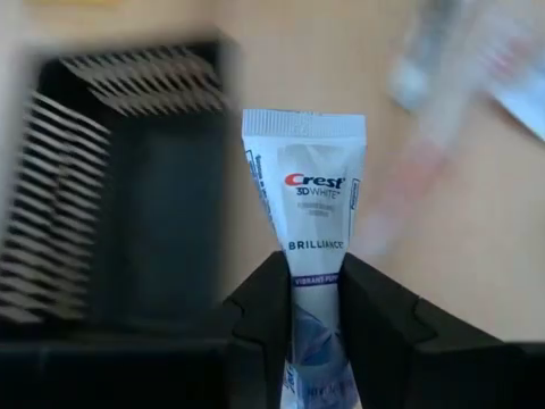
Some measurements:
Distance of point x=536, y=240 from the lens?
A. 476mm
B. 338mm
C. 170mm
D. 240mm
C. 170mm
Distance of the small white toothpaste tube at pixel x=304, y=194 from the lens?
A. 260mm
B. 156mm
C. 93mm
C. 93mm
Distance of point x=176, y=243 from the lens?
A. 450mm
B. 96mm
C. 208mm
C. 208mm
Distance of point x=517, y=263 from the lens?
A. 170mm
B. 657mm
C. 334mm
A. 170mm
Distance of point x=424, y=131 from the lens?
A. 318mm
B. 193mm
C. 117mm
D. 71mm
B. 193mm
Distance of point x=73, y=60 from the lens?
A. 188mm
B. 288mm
A. 188mm
